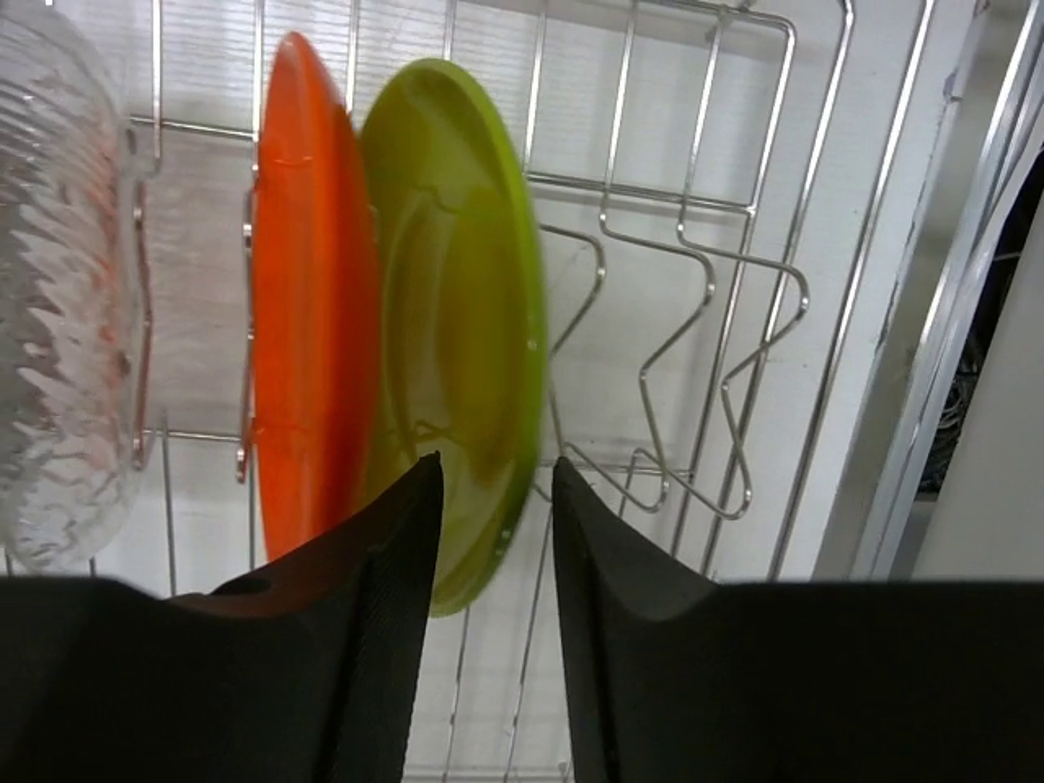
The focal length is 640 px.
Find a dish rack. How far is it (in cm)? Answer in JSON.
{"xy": [726, 159], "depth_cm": 25.5}
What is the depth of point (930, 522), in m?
0.381
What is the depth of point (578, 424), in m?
0.284
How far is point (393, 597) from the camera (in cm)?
9.2
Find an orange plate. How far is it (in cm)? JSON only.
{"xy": [317, 281], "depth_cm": 11.3}
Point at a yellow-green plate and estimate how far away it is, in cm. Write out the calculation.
Pixel: (459, 245)
Edge pixels: (453, 64), (455, 610)
Size in pixels = sqrt((455 - 453)^2 + (610 - 64)^2) = 546 px
Actual size: about 13.0 cm
Depth = focal length * actual size / size in pixels = 640 * 13.0 / 546 = 15.2 cm
